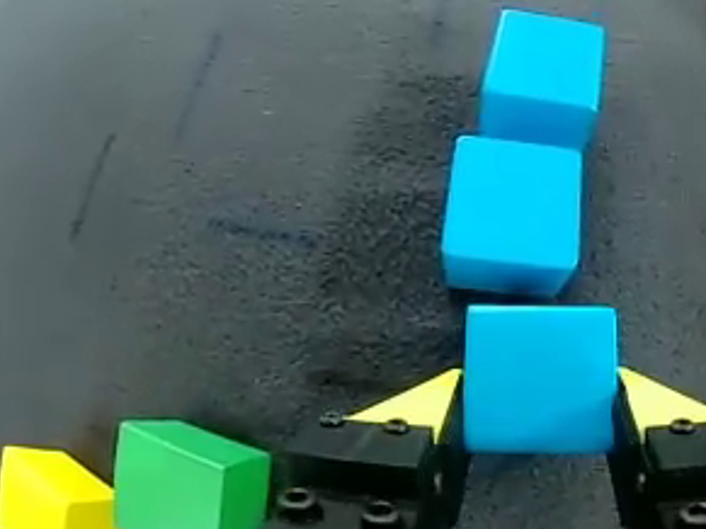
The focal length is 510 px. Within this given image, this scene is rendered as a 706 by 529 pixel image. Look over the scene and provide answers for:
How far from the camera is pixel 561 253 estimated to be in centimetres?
10.5

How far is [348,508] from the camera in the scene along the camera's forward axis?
0.251 feet

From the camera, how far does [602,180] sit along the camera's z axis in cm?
13.7

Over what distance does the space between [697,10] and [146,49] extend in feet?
0.745

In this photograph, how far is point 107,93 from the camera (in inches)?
7.44

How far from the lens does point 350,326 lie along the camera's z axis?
142 mm

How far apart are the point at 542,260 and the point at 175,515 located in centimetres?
10.7

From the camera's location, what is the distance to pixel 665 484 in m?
0.062

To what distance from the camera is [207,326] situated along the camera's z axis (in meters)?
0.151

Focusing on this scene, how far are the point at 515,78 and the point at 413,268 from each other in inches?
2.30

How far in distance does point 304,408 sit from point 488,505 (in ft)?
0.179

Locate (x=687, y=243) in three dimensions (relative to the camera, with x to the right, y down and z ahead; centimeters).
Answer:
(9.6, -0.4, 12.6)

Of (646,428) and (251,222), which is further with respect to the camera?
(251,222)

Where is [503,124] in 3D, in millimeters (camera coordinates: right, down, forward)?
(39, -37, 128)

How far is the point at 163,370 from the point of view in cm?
15.0

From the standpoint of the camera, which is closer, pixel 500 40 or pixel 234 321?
pixel 500 40

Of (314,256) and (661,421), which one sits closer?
(661,421)

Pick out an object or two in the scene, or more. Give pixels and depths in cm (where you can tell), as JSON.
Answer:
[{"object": "blue cube", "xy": [539, 377], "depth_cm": 9.4}, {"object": "yellow cube", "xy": [59, 513]}, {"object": "green cube", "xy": [195, 491], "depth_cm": 11.0}]
